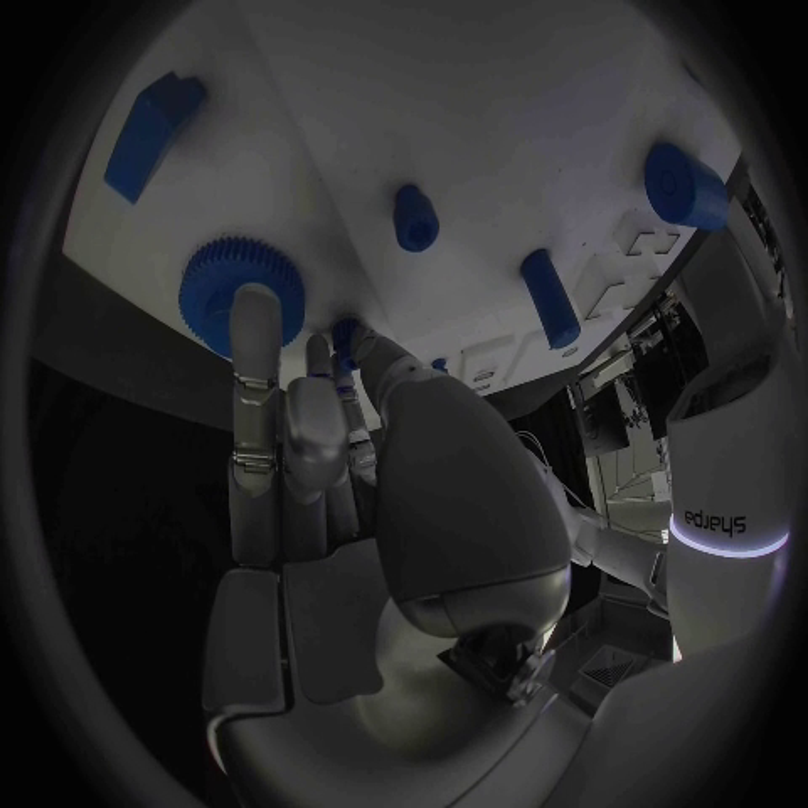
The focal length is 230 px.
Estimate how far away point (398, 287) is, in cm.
9.9
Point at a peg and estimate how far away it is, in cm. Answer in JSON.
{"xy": [414, 217], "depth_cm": 5.6}
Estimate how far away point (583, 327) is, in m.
0.18
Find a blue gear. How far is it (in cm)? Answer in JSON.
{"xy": [214, 285], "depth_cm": 6.9}
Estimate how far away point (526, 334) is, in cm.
18.8
